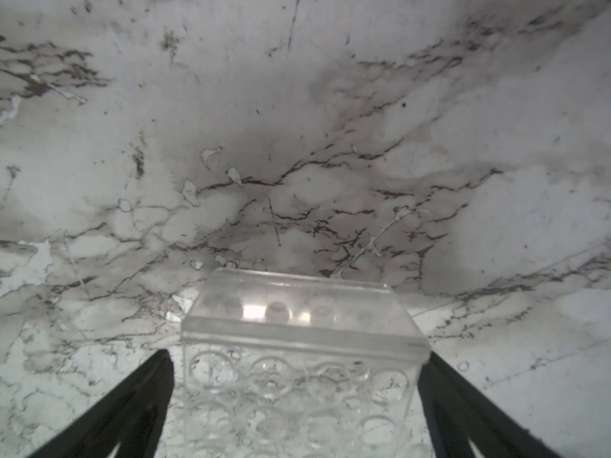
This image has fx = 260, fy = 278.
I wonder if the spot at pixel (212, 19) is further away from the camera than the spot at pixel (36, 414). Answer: no
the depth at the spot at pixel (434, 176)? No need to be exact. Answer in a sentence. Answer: The distance between the lens and the spot at pixel (434, 176) is 102 millimetres.
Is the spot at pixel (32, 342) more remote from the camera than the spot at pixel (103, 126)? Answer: yes
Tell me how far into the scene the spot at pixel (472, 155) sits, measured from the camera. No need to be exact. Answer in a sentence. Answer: The distance between the lens and the spot at pixel (472, 155) is 100 millimetres.
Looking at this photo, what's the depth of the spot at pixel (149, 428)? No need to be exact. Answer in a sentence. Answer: Measured from the camera, the spot at pixel (149, 428) is 82 millimetres away.
